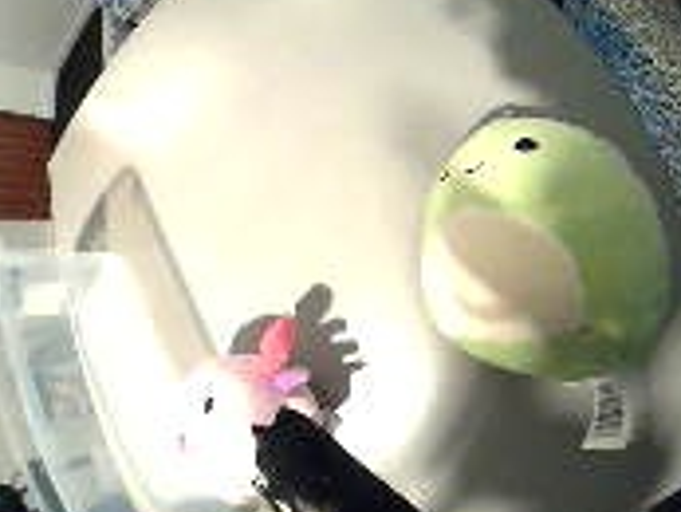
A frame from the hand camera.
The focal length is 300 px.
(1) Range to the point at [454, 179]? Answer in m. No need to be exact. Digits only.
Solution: 0.13
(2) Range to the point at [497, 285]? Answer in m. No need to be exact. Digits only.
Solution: 0.11
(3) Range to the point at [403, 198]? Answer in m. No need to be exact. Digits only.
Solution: 0.22
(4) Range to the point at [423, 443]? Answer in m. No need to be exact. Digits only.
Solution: 0.21
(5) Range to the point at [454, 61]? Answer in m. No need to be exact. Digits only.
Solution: 0.21
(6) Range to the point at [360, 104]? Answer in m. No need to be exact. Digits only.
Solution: 0.23
